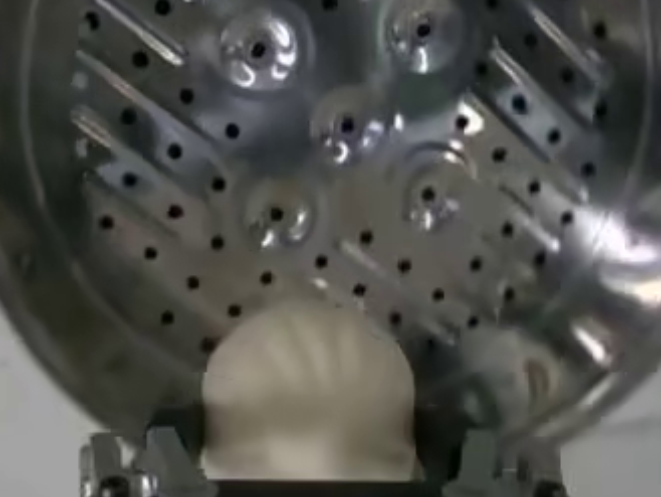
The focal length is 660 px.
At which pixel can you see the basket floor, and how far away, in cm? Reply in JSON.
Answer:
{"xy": [372, 129], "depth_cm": 29.4}

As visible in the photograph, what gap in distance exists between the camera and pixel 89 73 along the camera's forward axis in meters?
0.270

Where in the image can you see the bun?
[308,395]

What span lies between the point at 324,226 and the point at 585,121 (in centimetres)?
12.7

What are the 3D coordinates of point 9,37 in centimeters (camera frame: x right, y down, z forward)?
(-11.6, -7.6, 22.9)

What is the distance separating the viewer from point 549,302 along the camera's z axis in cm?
33.1

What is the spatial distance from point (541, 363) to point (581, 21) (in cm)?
15.0

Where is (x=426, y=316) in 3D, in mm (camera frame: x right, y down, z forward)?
(47, 34, 327)

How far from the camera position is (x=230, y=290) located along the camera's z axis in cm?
31.0

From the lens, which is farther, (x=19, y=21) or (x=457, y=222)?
(x=457, y=222)

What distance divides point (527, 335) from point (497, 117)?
0.107 metres

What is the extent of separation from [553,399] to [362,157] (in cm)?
13.1

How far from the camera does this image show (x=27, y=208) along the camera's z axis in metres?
0.248

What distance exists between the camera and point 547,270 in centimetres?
32.8

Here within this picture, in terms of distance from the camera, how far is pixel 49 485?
1.622ft

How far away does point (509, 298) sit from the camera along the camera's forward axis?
332mm

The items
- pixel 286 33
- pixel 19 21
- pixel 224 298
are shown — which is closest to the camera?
pixel 19 21

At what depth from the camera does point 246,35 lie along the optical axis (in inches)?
10.76

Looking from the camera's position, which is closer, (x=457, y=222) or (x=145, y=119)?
(x=145, y=119)
